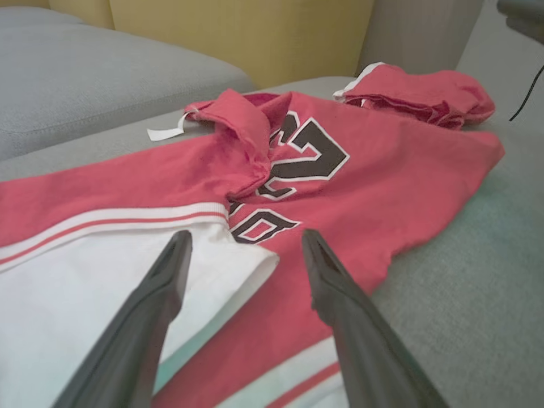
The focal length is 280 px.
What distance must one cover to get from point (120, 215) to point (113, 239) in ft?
0.050

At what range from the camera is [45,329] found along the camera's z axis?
0.344 feet

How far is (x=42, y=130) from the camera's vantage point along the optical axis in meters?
0.388

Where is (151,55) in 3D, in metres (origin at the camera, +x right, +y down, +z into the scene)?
(-0.281, -0.349, 0.632)

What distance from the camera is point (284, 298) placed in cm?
14.0

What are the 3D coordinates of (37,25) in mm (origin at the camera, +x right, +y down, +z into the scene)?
(-885, -680, 956)

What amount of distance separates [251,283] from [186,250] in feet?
0.159

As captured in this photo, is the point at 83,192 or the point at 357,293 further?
the point at 83,192

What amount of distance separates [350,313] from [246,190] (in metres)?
0.128

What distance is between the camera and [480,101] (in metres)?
0.370

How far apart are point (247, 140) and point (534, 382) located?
213mm

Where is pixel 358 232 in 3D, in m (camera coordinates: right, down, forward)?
(0.055, 0.019, 0.183)

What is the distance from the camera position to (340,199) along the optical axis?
0.208 meters

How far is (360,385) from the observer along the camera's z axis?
61 mm

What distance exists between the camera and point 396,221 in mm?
196

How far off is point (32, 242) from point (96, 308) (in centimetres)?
6.3

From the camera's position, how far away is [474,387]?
13.3cm

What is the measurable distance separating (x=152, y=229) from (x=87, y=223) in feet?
0.119

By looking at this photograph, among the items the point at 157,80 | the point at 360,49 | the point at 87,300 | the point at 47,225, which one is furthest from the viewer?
the point at 360,49

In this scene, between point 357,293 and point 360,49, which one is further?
point 360,49

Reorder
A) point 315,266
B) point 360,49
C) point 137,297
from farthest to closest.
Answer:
point 360,49 > point 315,266 > point 137,297

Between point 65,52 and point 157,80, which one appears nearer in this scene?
point 157,80

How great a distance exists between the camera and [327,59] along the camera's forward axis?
2.373 ft
